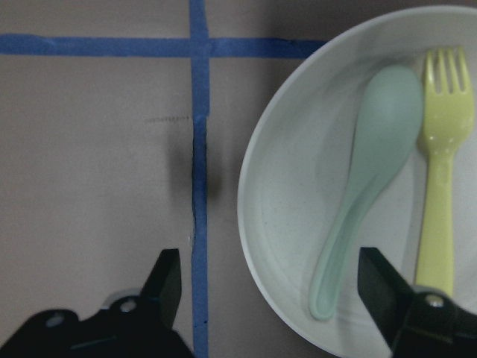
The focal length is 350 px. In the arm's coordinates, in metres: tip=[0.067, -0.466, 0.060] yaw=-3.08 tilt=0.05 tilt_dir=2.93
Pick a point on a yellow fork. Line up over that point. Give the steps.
Yellow fork: at (448, 124)
Where the gripper would land: (261, 224)
Offset right in the picture: about 0.101 m
Offset up in the picture: about 0.058 m
Picture right, in the arm's axes = (cos(yaw), sin(yaw)) = (cos(-3.08), sin(-3.08)) = (-0.998, -0.062)
Picture up, in the arm's axes = (-sin(yaw), cos(yaw)) = (0.062, -0.998)
Move = offset right * picture right + offset up * picture up = 0.101 * (-0.998, -0.062) + 0.058 * (0.062, -0.998) = (-0.097, -0.064) m
Target = tip + move = (0.067, -0.466) + (-0.097, -0.064) = (-0.030, -0.530) m
Distance to move = sqrt((-0.097)^2 + (-0.064)^2) = 0.116 m
Lined up before moving (within 0.02 m)? 0.116 >= 0.02, so no
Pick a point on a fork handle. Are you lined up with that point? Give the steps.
Fork handle: at (434, 271)
Where the gripper would land: (261, 224)
Offset right in the picture: about 0.103 m
Offset up in the picture: about -0.029 m
Picture right, in the arm's axes = (cos(yaw), sin(yaw)) = (cos(-3.08), sin(-3.08)) = (-0.998, -0.062)
Picture up, in the arm's axes = (-sin(yaw), cos(yaw)) = (0.062, -0.998)
Move = offset right * picture right + offset up * picture up = 0.103 * (-0.998, -0.062) + (-0.029) * (0.062, -0.998) = (-0.105, 0.023) m
Target = tip + move = (0.067, -0.466) + (-0.105, 0.023) = (-0.038, -0.443) m
Distance to move = sqrt((-0.105)^2 + 0.023^2) = 0.107 m
Lined up (within 0.02 m)? 0.107 >= 0.02, so no
